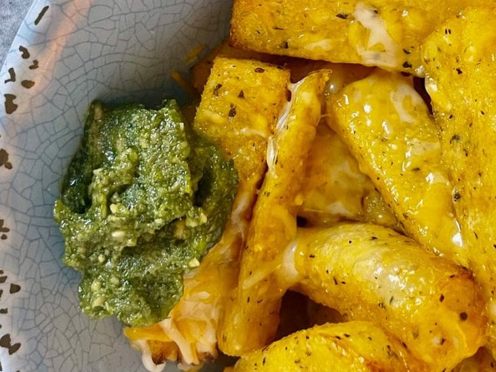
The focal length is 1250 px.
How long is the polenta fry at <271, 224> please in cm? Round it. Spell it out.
six centimetres

